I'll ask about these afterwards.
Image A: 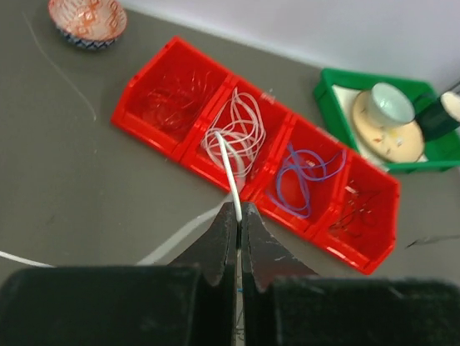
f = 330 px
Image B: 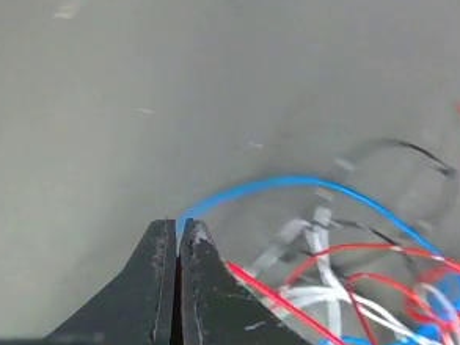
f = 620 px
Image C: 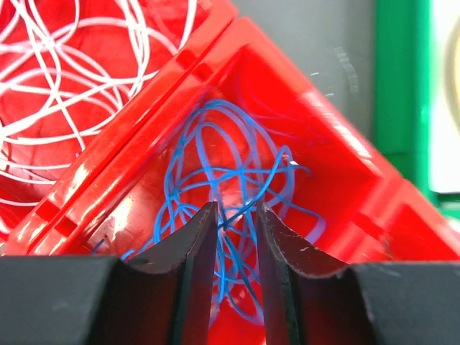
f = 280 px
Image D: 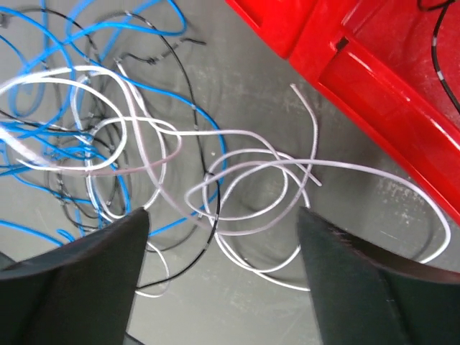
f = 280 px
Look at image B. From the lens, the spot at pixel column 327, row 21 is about 0.284 m away.
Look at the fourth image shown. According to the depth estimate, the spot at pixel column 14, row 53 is 0.221 m from the camera.
